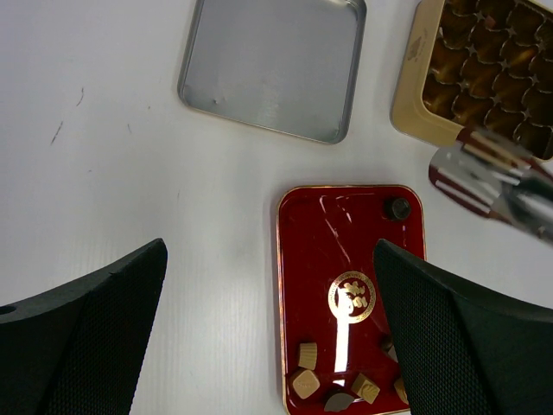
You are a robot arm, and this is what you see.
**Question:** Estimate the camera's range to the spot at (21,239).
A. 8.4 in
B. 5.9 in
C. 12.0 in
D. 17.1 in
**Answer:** C

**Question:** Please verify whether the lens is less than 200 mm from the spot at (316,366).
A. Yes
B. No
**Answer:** B

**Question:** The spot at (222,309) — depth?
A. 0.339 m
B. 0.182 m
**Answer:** A

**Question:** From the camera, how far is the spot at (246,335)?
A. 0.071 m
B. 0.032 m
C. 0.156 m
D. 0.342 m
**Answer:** D

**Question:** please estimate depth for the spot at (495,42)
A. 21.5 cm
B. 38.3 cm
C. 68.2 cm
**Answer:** B

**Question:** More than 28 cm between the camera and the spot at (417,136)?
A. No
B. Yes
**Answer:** B

